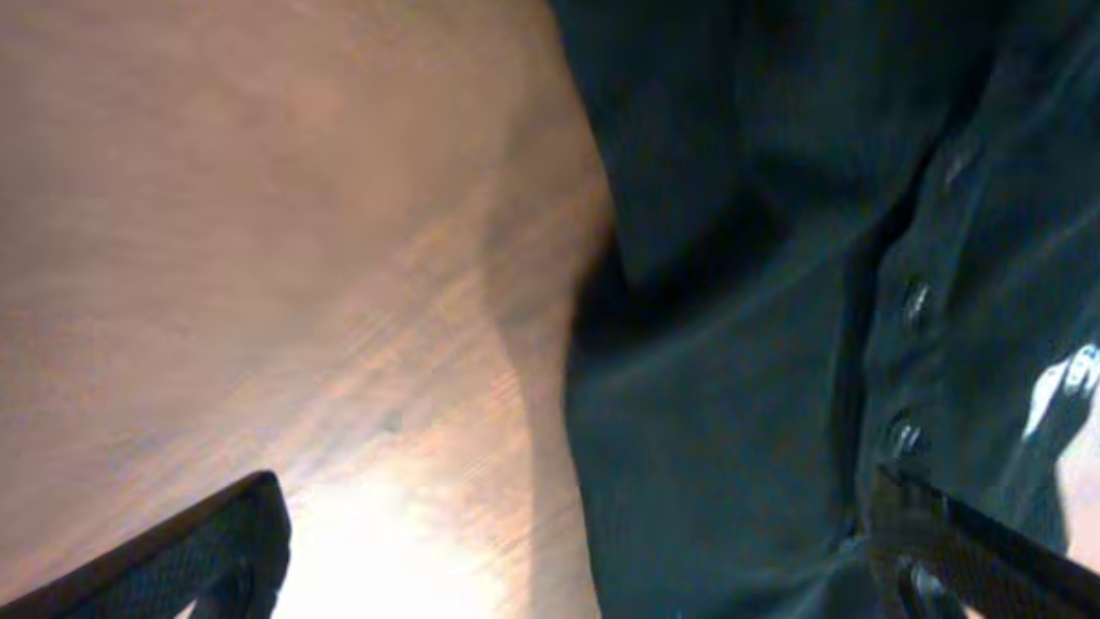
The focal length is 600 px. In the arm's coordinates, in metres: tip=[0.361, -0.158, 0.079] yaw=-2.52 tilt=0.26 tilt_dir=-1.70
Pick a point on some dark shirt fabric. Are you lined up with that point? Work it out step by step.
Dark shirt fabric: pixel (878, 122)
Where the gripper would land: (524, 326)
Offset right in the image ≈ 0.100 m
Offset up in the image ≈ 0.061 m
Image right, in the arm's axes = (cos(yaw), sin(yaw)) = (cos(-2.52), sin(-2.52)) = (-0.813, -0.582)
Image up, in the arm's axes = (-sin(yaw), cos(yaw)) = (0.582, -0.813)
Move = offset right · image right + offset up · image up = 0.100 · (-0.813, -0.582) + 0.061 · (0.582, -0.813) = (-0.046, -0.108) m
Goal = tip + move = (0.361, -0.158) + (-0.046, -0.108) = (0.315, -0.266) m
Distance to move = √((-0.046)² + (-0.108)²) = 0.117 m
Lined up (within 0.02 m)? 0.117 ≥ 0.02, so no
